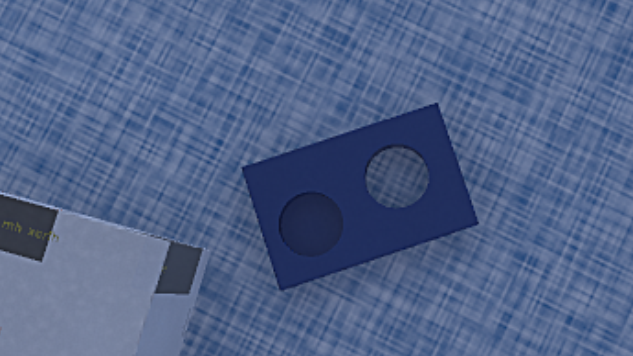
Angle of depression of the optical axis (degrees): 82°
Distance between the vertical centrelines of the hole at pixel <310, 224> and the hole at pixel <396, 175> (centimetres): 4 cm
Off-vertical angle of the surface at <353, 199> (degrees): 90°
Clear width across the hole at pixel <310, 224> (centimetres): 2 cm
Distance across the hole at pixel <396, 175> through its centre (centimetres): 2 cm
